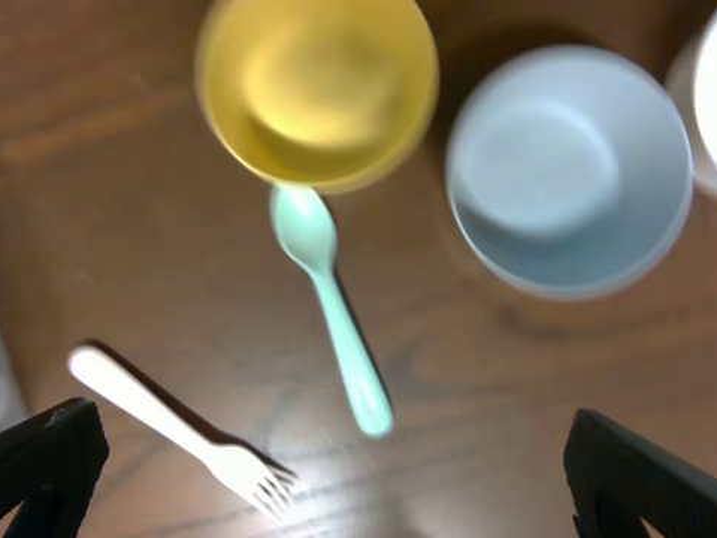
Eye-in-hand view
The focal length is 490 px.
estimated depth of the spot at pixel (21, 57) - 0.282 m
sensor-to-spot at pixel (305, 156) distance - 0.280 m
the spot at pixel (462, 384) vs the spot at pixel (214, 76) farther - The spot at pixel (462, 384)
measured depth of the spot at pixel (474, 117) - 0.259 m
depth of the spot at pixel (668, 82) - 0.291 m
